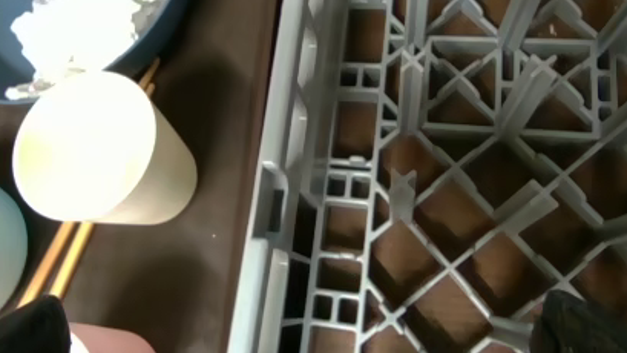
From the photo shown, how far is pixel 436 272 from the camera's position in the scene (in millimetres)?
278

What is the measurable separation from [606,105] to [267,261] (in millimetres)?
204

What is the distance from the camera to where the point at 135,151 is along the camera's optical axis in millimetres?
232

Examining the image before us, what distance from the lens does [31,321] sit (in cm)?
8.4

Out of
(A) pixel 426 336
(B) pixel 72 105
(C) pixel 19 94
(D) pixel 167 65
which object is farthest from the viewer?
(D) pixel 167 65

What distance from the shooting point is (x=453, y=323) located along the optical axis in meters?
0.27

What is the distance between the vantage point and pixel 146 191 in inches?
9.42

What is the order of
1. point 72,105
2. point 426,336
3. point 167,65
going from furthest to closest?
point 167,65 > point 426,336 > point 72,105

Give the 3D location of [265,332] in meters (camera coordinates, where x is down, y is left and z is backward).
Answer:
(0.063, 0.020, -0.205)

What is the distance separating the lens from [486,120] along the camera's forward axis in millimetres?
285

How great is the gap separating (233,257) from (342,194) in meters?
0.07

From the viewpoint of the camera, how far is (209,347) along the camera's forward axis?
28.6cm

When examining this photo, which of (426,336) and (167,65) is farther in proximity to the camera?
(167,65)

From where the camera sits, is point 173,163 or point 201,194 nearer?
point 173,163

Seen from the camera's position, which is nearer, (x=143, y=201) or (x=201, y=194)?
(x=143, y=201)

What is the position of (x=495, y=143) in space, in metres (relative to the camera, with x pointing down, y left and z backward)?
(-0.019, -0.101, -0.280)

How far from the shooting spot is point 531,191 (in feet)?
0.72

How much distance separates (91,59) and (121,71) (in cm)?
4.2

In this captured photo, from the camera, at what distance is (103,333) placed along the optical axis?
247 millimetres

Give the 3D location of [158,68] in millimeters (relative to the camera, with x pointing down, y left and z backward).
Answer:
(-75, 108, -338)

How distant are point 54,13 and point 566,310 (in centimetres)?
36.4

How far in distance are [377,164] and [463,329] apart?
0.10 m

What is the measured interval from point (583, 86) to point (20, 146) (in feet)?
0.99
